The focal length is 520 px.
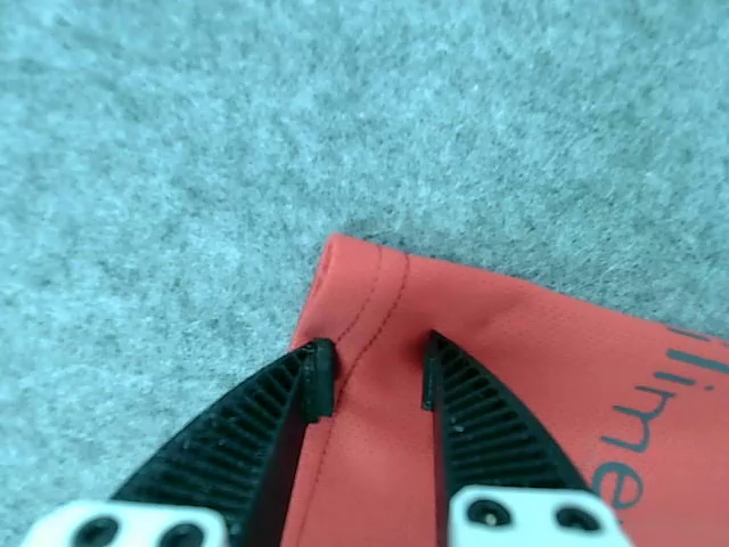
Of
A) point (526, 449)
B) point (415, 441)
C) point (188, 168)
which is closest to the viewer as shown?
point (526, 449)

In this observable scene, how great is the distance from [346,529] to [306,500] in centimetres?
1.4

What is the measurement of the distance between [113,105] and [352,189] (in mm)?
50

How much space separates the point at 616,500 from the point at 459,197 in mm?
93

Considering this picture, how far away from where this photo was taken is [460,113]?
0.354 ft

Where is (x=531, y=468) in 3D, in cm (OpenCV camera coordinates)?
(2.9, 3.2, 8.3)

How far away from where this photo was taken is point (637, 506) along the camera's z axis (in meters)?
0.138

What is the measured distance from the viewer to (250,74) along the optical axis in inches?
4.05

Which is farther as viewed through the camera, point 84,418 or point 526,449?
point 84,418

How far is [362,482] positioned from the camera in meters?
0.132

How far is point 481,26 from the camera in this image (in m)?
0.103

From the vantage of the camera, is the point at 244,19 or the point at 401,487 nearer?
the point at 244,19

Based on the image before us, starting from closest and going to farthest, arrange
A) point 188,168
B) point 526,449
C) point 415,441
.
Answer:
point 526,449, point 188,168, point 415,441

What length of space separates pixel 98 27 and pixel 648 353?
0.138m

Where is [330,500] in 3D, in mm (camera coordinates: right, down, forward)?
(-5, 60, 134)

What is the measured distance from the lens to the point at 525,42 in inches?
4.12

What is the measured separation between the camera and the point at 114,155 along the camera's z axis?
0.106 metres

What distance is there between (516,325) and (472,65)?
59 mm

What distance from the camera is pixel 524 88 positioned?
10.7cm

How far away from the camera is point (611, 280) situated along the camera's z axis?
0.122 meters

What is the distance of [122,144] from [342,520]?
0.345ft

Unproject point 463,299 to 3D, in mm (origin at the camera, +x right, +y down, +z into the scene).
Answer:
(25, 7, 118)
